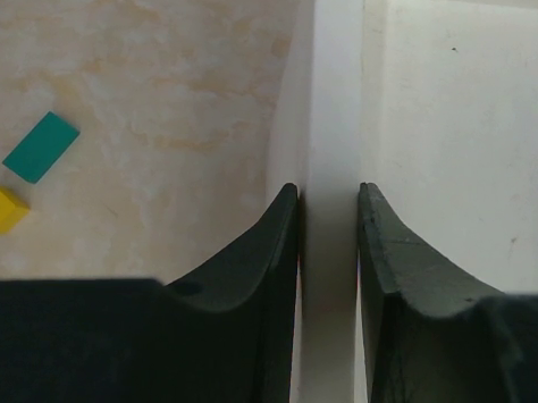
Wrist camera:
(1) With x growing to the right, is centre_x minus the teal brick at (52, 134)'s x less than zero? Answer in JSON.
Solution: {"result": "no"}
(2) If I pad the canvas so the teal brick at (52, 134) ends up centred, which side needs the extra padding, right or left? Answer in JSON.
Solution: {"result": "left"}
